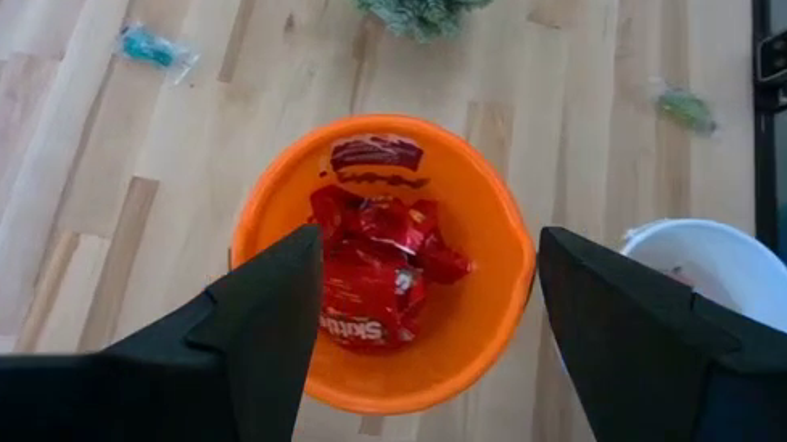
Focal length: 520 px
The lateral move that lines the hand up with the orange bucket near 253,211 is 3 in left.
The orange bucket near 253,211 lies ahead of the gripper tips, along the gripper axis, by 7 in.
